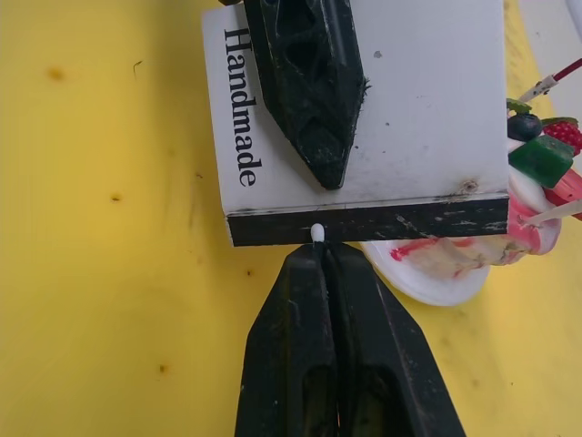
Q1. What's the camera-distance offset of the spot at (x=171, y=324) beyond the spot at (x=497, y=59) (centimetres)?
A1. 4.3 cm

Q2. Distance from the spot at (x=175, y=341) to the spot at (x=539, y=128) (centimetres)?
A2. 17.7 cm

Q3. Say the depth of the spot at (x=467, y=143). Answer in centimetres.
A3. 9.3 cm

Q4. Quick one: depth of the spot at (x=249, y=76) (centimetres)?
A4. 10.6 cm

